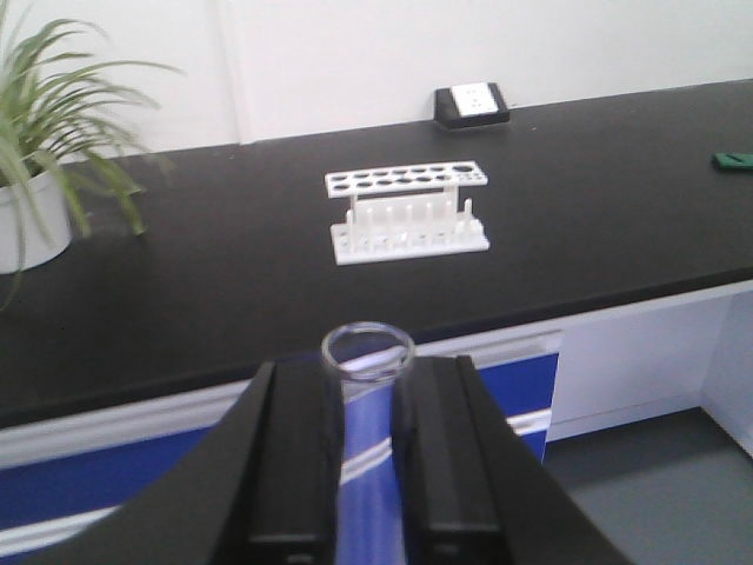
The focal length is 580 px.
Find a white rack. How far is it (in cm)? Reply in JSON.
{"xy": [417, 220], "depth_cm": 83.0}
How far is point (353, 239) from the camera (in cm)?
82.3
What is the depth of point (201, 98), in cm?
118.4
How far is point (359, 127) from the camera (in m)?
1.304
